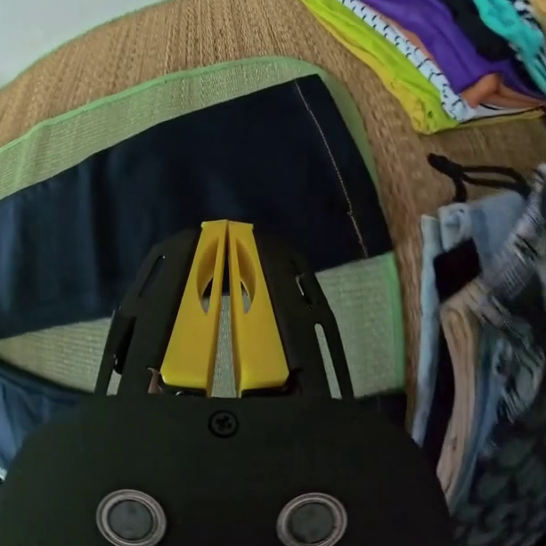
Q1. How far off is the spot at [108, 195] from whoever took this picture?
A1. The spot at [108, 195] sits about 8.7 in away.

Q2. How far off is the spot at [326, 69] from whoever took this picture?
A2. The spot at [326, 69] sits about 9.2 in away.

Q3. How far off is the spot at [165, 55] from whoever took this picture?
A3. The spot at [165, 55] sits about 9.4 in away.

